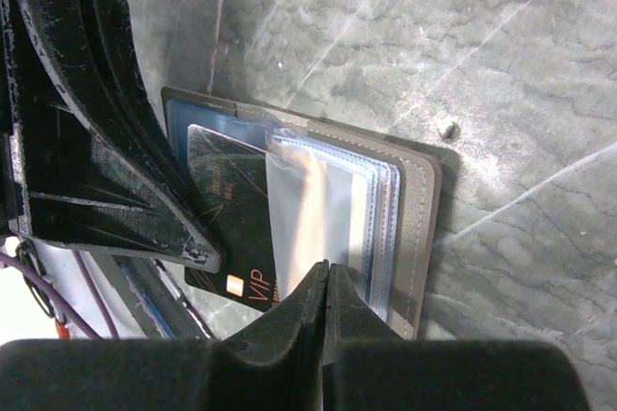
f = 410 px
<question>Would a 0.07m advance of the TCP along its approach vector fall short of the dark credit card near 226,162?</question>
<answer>No</answer>
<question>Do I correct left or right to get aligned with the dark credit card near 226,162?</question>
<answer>Left</answer>
